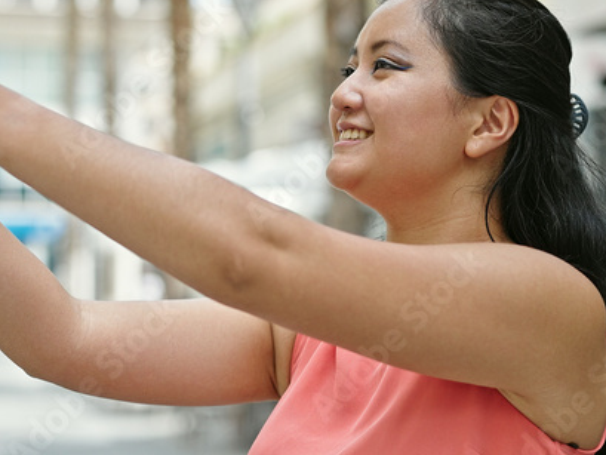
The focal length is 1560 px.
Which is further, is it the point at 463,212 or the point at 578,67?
the point at 578,67

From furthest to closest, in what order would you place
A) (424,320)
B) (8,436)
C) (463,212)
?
(8,436), (463,212), (424,320)

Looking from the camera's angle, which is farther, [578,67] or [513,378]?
[578,67]

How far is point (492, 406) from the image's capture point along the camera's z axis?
5.43 feet

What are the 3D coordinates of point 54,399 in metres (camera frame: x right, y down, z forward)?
(-3.40, 2.35, 21.09)

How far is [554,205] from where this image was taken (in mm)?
1798

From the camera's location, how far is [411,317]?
1.46 meters

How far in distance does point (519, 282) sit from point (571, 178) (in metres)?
0.30

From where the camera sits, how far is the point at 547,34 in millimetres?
1817

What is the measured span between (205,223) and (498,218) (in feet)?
1.81

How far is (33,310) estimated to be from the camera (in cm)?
185

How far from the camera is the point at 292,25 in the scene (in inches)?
1491

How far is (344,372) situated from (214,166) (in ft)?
62.3

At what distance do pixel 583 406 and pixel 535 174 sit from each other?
279 millimetres

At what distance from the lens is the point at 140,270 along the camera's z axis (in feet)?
141

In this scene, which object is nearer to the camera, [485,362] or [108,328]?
[485,362]

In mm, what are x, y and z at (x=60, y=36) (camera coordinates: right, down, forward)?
(-9616, -7559, 61718)

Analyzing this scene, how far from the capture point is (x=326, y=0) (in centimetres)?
1350

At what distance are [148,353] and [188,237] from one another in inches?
26.2

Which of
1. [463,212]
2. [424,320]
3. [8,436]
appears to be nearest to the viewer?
[424,320]

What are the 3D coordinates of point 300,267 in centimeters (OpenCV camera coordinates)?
(0, 4, 138)

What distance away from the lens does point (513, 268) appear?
157cm

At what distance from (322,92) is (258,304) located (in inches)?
532
